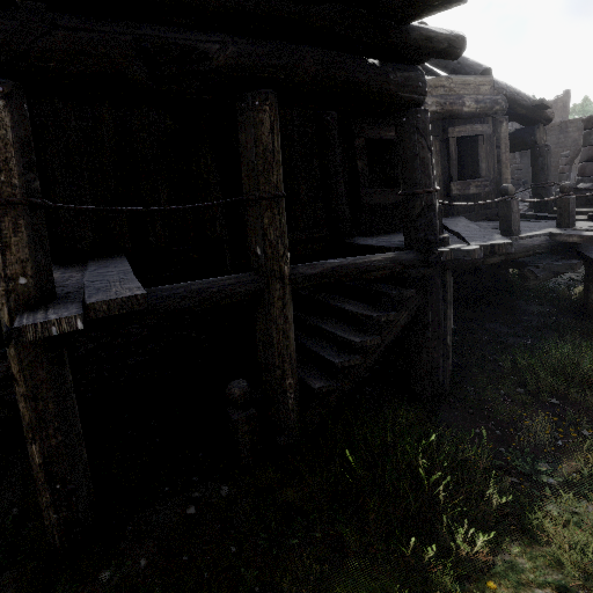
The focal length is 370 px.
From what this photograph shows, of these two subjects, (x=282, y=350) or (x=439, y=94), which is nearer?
(x=282, y=350)

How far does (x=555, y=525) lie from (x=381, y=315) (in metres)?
2.44

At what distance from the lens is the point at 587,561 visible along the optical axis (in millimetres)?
2826

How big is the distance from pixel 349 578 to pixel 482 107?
905cm

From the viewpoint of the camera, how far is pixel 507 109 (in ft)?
31.3

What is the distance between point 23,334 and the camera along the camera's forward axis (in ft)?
8.44

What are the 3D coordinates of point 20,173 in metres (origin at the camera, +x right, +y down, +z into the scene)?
(-2.20, -0.98, 2.79)

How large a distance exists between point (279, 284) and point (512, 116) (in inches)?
359

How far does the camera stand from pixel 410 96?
183 inches

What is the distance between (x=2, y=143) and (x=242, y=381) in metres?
3.05

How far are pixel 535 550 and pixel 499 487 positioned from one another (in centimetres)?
74

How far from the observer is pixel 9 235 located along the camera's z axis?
278 centimetres

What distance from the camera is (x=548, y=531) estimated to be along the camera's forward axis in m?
3.06

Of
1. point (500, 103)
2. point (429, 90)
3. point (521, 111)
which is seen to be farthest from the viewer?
point (521, 111)

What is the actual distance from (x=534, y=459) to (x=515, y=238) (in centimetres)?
319

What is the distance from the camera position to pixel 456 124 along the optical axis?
27.0 ft

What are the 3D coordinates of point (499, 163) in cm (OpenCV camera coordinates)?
(465, -307, 894)

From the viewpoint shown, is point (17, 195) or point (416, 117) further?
point (416, 117)

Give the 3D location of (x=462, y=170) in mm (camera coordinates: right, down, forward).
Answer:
(3832, -2943, 8978)

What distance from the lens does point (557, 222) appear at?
267 inches

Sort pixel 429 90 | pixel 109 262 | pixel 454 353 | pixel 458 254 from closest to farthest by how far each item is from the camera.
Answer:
pixel 109 262 < pixel 458 254 < pixel 454 353 < pixel 429 90

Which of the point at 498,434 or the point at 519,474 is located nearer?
the point at 519,474

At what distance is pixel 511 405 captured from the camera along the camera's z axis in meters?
5.17
